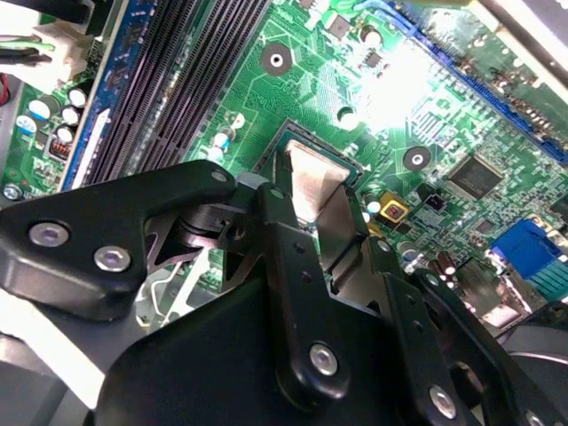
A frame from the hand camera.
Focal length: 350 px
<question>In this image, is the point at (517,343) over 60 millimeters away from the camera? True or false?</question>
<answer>True</answer>
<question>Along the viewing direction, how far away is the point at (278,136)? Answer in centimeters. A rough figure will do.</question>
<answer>It's about 15 centimeters away.</answer>
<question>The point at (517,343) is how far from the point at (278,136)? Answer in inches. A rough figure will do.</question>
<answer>Best guess: 5 inches.</answer>
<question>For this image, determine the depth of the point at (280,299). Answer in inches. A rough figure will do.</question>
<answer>About 3 inches from the camera.</answer>
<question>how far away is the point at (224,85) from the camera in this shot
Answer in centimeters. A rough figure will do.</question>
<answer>Close to 14 centimeters.</answer>
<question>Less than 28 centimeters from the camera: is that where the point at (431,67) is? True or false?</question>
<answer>True</answer>
